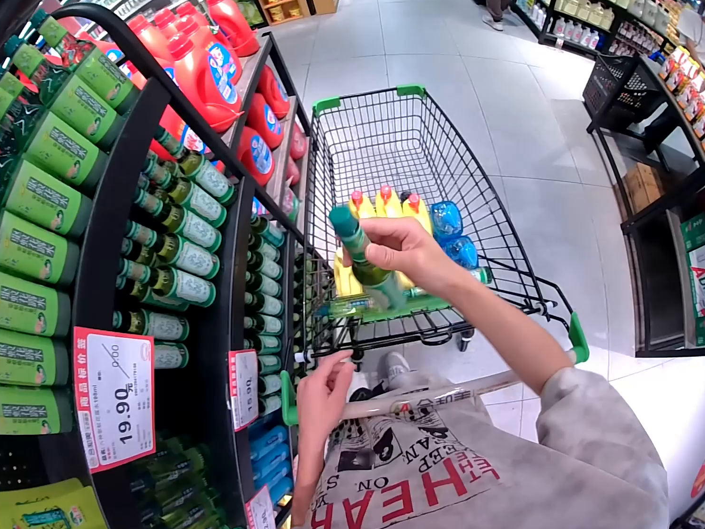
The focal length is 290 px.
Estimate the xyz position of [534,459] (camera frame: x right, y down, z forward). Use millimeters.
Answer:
(166, 176, 181)

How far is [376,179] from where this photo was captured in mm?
1008

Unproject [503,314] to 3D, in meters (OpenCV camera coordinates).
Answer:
(0.174, 0.057, 0.299)

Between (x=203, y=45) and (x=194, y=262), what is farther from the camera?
(x=203, y=45)

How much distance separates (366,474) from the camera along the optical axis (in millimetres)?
274

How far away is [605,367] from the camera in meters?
1.090

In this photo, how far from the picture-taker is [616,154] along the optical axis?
4.333ft

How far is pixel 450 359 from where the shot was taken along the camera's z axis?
1.258m

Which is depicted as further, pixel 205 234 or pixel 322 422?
pixel 205 234

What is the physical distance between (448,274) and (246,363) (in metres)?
0.388

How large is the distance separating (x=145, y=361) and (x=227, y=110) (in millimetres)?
647

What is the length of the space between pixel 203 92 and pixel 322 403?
2.427 ft

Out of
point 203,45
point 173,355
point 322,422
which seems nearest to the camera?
point 322,422

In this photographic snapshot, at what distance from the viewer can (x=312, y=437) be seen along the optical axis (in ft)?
1.113

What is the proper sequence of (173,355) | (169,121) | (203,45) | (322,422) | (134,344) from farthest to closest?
(203,45)
(169,121)
(173,355)
(322,422)
(134,344)

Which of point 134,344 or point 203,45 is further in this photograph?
point 203,45

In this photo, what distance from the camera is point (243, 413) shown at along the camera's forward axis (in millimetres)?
434

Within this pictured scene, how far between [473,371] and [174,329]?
1312 millimetres

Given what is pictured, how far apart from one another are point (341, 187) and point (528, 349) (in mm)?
860

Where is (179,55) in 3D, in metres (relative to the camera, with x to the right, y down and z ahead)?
(-0.420, -0.509, 0.470)

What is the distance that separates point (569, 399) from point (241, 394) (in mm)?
485

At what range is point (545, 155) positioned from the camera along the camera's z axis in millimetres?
1483

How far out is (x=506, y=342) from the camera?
0.983 feet
